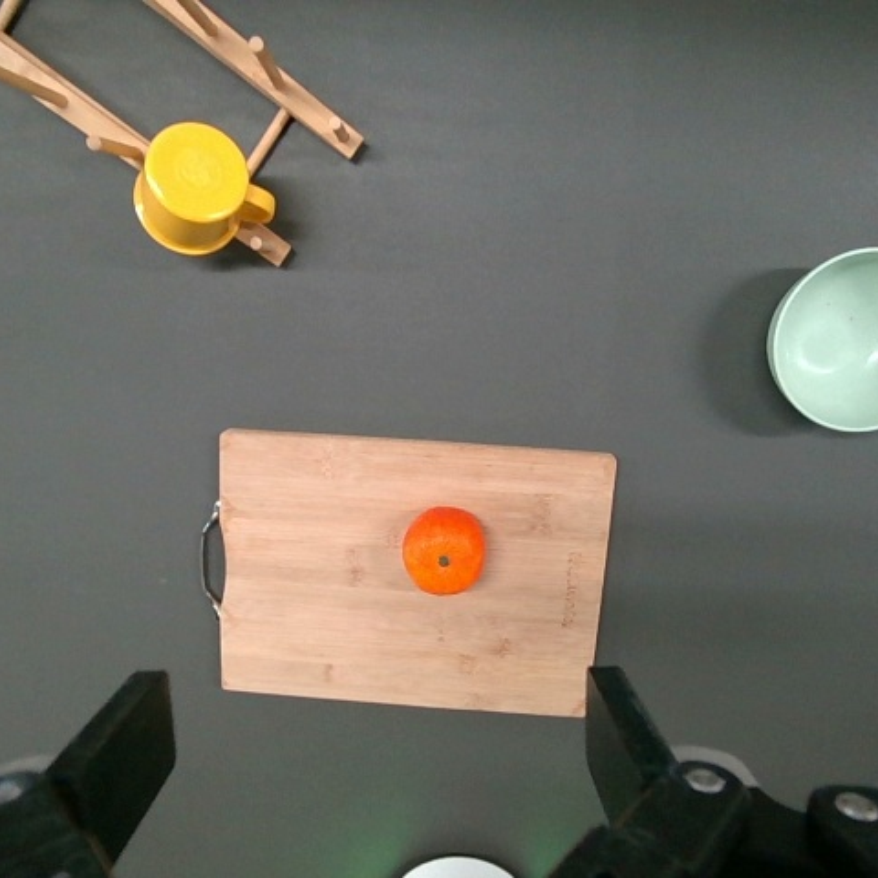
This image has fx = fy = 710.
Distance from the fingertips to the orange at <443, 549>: 375 mm.
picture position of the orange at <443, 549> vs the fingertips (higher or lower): Higher.
